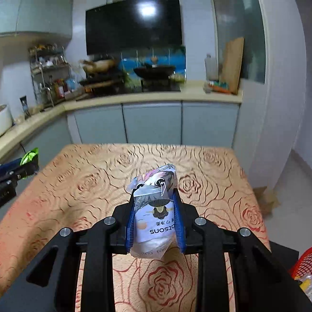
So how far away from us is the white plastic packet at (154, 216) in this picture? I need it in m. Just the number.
0.101

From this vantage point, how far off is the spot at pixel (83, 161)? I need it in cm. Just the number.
45.0

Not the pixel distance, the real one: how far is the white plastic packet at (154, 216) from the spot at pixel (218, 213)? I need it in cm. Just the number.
21.9

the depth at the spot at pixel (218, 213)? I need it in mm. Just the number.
264

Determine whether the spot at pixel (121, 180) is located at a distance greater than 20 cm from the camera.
yes

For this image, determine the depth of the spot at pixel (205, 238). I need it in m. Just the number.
0.063

